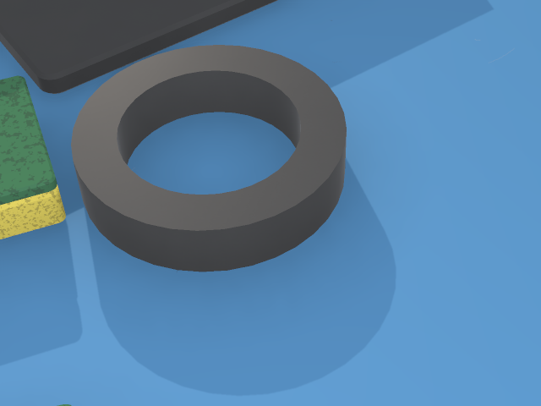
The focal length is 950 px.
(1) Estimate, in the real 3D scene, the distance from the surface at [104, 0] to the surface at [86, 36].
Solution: 0.031 m
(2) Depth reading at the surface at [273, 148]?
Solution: 0.417 m
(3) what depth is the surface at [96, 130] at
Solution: 0.393 m
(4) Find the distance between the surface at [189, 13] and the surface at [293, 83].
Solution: 0.088 m
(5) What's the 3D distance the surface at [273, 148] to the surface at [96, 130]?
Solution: 0.077 m
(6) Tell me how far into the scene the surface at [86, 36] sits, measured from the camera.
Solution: 0.458 m
